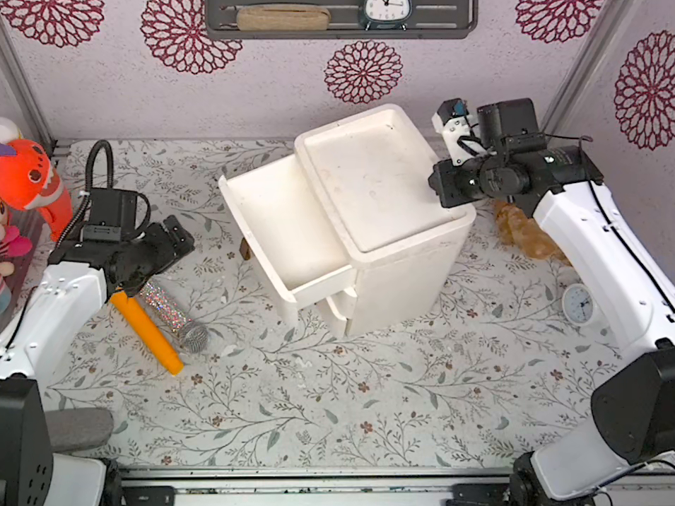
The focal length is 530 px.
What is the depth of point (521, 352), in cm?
91.6
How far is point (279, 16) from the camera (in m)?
0.900
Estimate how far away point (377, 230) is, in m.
0.783
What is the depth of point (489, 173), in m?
0.665
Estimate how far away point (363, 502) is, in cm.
78.3
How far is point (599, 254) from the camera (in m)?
0.502
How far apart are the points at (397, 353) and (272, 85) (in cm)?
61.8
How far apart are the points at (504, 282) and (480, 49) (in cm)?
48.3
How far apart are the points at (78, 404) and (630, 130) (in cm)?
111.3
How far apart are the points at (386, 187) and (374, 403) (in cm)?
35.4
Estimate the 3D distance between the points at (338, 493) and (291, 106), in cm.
77.8
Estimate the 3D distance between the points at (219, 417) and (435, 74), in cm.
82.3
